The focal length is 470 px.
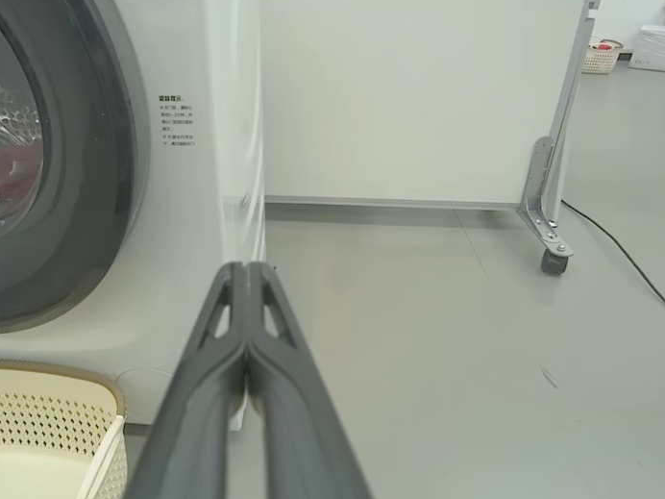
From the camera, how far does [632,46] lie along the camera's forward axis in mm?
2857

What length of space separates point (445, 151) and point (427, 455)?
617mm

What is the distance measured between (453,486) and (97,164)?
51.2cm

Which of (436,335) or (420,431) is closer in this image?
(420,431)

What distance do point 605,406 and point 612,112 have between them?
166.8 centimetres

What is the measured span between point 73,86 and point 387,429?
1.745 ft

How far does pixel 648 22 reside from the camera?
2852 millimetres

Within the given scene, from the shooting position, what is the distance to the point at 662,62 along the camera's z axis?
2780 mm

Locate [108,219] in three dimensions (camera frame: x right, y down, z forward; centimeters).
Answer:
(-18.6, -2.6, 36.4)

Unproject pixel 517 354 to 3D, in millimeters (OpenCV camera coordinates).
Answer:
(270, 158, 772)

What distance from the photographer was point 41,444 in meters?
0.510

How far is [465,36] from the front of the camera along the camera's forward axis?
91.0 centimetres

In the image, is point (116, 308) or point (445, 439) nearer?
point (116, 308)

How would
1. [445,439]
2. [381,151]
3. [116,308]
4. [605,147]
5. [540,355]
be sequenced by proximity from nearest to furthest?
[116,308] < [445,439] < [540,355] < [381,151] < [605,147]

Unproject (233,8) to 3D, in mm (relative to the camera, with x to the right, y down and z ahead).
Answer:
(-90, -219, 423)

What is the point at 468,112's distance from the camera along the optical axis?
97.6 cm

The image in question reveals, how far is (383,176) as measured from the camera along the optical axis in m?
1.025

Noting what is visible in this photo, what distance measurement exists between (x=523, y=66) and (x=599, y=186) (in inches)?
21.98

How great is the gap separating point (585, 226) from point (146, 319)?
102.1 centimetres

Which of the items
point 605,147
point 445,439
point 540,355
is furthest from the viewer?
point 605,147

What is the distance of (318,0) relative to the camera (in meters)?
0.858

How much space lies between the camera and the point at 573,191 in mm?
1328

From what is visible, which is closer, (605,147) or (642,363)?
(642,363)
